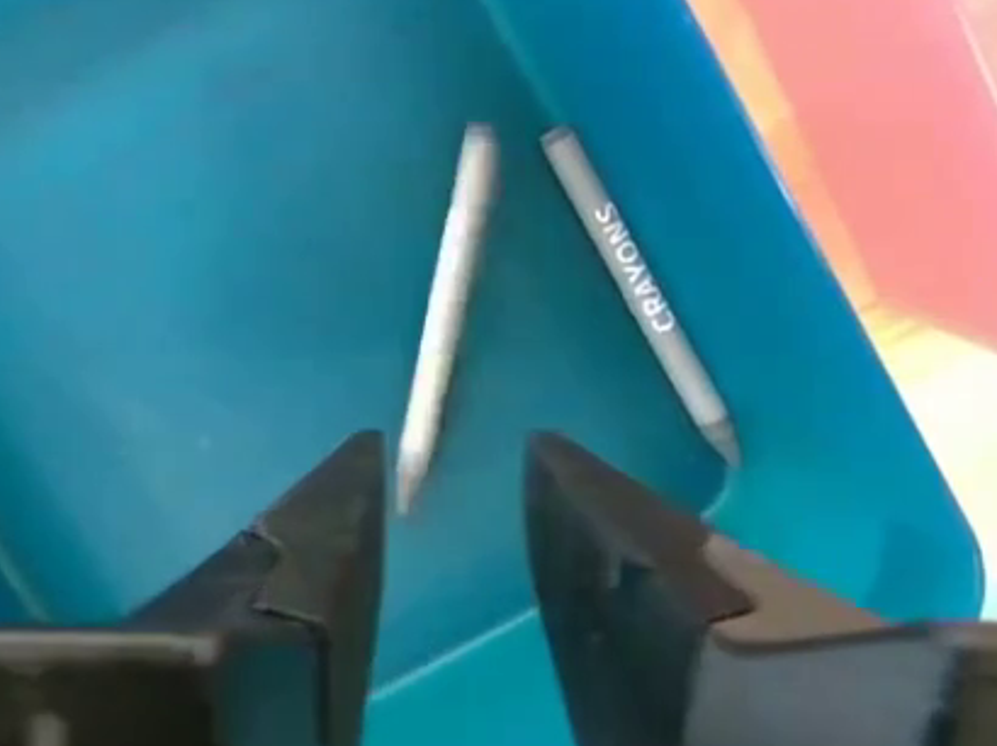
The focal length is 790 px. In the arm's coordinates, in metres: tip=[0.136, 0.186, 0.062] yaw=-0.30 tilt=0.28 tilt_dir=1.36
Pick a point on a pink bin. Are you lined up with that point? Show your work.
Pink bin: pixel (954, 154)
Going straight down, the gripper lands at: (446, 389)
Error right in the picture ≈ 0.085 m
Error up in the picture ≈ 0.048 m
Picture right, in the arm's axes = (cos(yaw), sin(yaw)) = (cos(-0.30), sin(-0.30)) = (0.955, -0.296)
Picture up, in the arm's axes = (-sin(yaw), cos(yaw)) = (0.296, 0.955)
Move = error right × picture right + error up × picture up = 0.085 × (0.955, -0.296) + 0.048 × (0.296, 0.955) = (0.095, 0.021) m
Target = tip + move = (0.136, 0.186) + (0.095, 0.021) = (0.231, 0.207) m
Distance to move = √(0.095² + 0.021²) = 0.097 m
Lined up (within 0.02 m)? 0.097 ≥ 0.02, so no
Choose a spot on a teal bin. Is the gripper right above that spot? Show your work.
Teal bin: pixel (40, 127)
Going straight down, the gripper lands at: (446, 389)
Error right in the picture ≈ -0.094 m
Error up in the picture ≈ 0.062 m
Picture right, in the arm's axes = (cos(yaw), sin(yaw)) = (cos(-0.30), sin(-0.30)) = (0.955, -0.296)
Picture up, in the arm's axes = (-sin(yaw), cos(yaw)) = (0.296, 0.955)
Move = error right × picture right + error up × picture up = -0.094 × (0.955, -0.296) + 0.062 × (0.296, 0.955) = (-0.071, 0.087) m
Target = tip + move = (0.136, 0.186) + (-0.071, 0.087) = (0.065, 0.273) m
Distance to move = √((-0.071)² + 0.087²) = 0.112 m
Lined up (within 0.02 m)? 0.112 ≥ 0.02, so no
